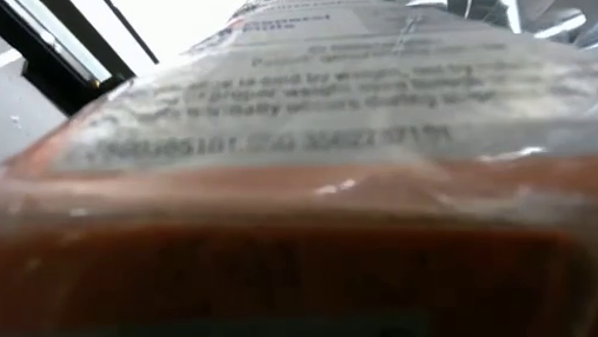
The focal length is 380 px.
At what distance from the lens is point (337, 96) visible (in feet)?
0.200

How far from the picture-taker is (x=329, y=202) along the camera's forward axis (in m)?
0.045

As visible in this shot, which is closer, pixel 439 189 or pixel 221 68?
pixel 439 189

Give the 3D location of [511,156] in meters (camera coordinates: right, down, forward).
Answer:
(0.026, -0.002, 0.048)

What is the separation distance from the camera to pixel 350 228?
44 mm

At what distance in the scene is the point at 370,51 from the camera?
0.238ft

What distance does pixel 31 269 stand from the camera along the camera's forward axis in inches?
1.61

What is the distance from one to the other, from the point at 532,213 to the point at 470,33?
0.042 m

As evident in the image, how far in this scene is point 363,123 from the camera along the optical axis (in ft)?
0.181

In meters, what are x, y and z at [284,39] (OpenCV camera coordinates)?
(-0.003, -0.027, 0.079)

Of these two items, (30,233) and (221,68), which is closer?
(30,233)

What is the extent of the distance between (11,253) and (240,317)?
27mm

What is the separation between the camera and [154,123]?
0.056m

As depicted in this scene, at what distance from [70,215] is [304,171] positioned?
0.027 metres

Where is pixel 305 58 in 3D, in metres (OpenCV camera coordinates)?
(0.001, -0.021, 0.071)

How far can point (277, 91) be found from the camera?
6.3 cm

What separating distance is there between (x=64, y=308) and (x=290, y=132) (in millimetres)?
35

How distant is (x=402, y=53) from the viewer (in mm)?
71

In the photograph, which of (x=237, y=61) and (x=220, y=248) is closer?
(x=220, y=248)

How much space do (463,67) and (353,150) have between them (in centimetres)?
2.9
